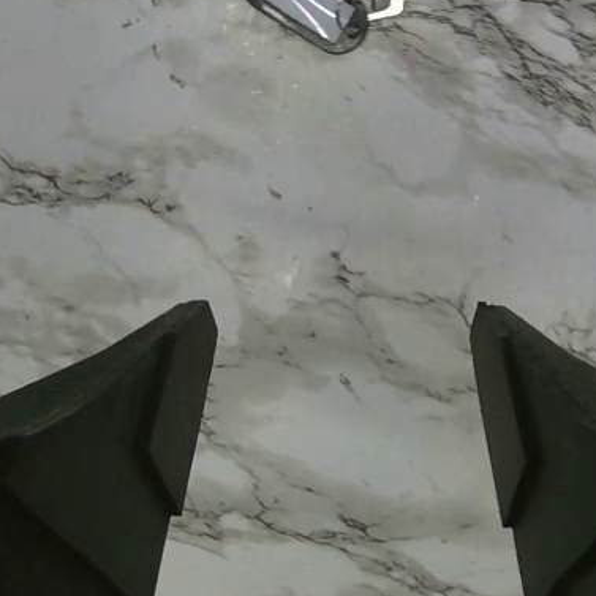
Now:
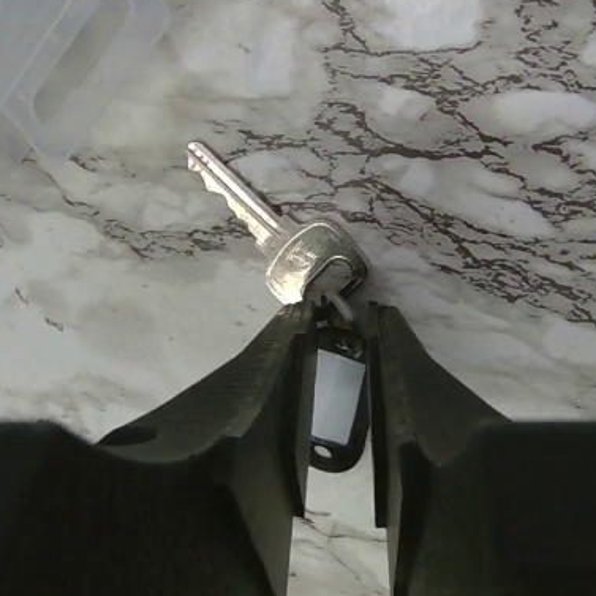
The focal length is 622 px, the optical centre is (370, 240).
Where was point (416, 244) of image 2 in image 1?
[496, 56]
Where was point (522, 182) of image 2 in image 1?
[571, 26]
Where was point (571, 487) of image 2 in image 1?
on the gripper
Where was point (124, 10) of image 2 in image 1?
out of view
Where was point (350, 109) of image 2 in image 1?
out of view
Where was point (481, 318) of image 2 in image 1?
[523, 116]
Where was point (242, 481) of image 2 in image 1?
on the gripper
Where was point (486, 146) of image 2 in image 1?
out of view
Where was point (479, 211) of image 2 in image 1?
[541, 40]
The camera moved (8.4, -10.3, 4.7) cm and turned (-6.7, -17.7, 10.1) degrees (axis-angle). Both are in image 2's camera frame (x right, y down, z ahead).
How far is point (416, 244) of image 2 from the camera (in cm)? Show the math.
Same point in image 1: (496, 56)
Lens distortion: small
Without the rotation = (496, 56) rotated by (6.7, 17.7, -10.1) degrees = (679, -95)
Disparity in y = -95 − 244 = -339 px
Pixels from centre = -95 − 240 = -335 px
Depth = (focal length × move down − pixels from centre × move ahead) ÷ disparity = (622 × (-10.3) − (-335) × 4.7) ÷ (-339) = (-6406.6 − (-1574.5)) ÷ (-339) = -4832.1 ÷ (-339) = 14.3 cm
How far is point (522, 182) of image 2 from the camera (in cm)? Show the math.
Same point in image 1: (571, 26)
Lens distortion: small
Without the rotation = (571, 26) rotated by (6.7, 17.7, -10.1) degrees = (774, -162)
Disparity in y = -162 − 182 = -344 px
Pixels from centre = -162 − 240 = -402 px
Depth = (focal length × move down − pixels from centre × move ahead) ÷ disparity = (622 × (-10.3) − (-402) × 4.7) ÷ (-344) = (-6406.6 − (-1889.4)) ÷ (-344) = -4517.2 ÷ (-344) = 13.1 cm
